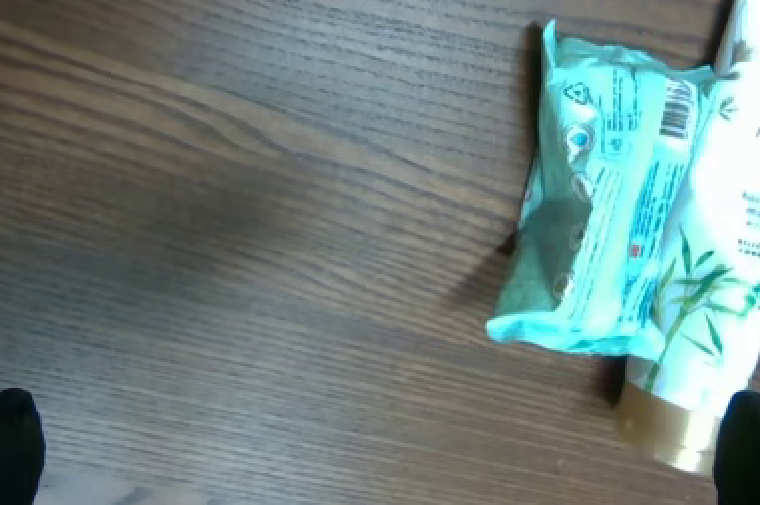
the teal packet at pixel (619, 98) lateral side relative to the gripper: right
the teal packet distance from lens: 24.1 centimeters
